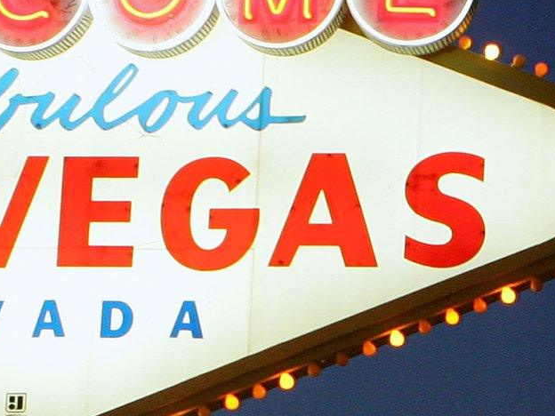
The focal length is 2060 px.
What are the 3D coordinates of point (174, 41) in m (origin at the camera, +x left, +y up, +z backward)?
(0.77, 1.25, -15.47)

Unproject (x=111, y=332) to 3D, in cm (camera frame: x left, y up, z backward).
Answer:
(121, -91, -1521)

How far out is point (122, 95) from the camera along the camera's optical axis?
1578 cm

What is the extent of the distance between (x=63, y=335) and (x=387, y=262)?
8.04 feet

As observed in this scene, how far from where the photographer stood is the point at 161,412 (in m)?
14.9

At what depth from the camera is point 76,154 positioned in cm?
1574

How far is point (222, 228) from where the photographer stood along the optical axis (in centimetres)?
1528

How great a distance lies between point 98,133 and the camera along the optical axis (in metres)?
15.8

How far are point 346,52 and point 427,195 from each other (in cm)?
132

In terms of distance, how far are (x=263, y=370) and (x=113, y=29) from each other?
285 cm

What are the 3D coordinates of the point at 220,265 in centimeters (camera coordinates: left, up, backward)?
(42, -42, -1518)

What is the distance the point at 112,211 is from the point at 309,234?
1.53 meters

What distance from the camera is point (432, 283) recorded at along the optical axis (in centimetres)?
1469

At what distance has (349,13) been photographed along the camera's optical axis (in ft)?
50.4

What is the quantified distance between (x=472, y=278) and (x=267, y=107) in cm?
211

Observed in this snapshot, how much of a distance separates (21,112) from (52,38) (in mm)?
713

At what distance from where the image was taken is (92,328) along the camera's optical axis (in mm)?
15226

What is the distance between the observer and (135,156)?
15.6 m
